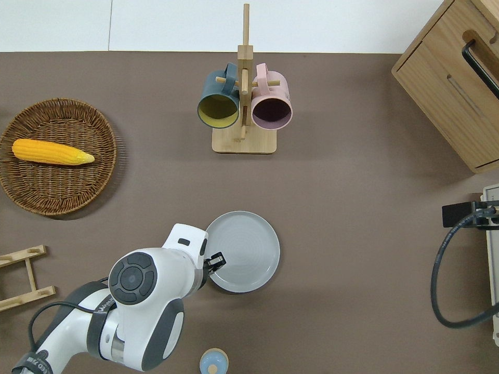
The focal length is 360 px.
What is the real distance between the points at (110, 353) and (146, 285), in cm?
12.4
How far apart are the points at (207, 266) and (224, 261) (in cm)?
5.2
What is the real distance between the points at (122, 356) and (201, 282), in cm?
19.9
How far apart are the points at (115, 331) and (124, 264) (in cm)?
10.0
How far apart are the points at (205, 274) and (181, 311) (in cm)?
13.8
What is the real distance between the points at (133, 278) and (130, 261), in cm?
2.5
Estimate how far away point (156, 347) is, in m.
0.507
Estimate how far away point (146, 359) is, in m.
0.503
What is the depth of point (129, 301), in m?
0.479
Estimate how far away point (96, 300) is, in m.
0.538
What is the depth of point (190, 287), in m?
0.600
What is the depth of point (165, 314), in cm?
51.8
